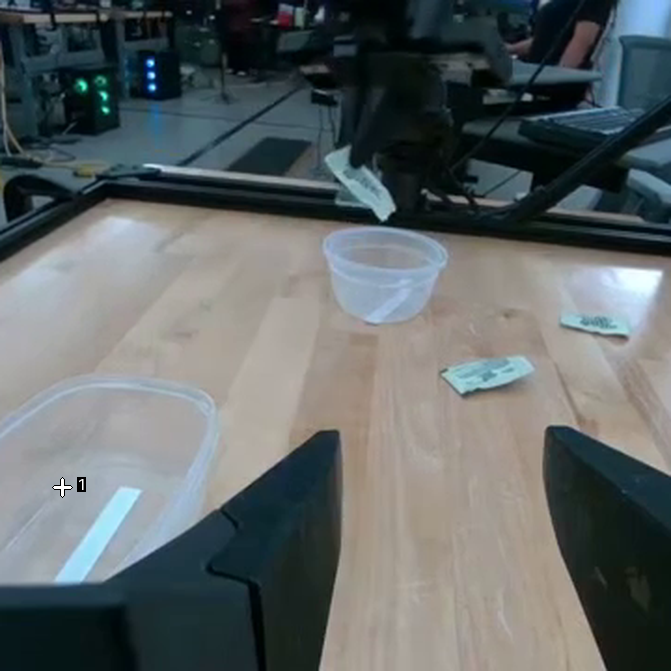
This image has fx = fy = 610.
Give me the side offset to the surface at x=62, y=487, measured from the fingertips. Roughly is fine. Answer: 0.18 m left.
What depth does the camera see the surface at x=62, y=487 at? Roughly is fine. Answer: 0.31 m.
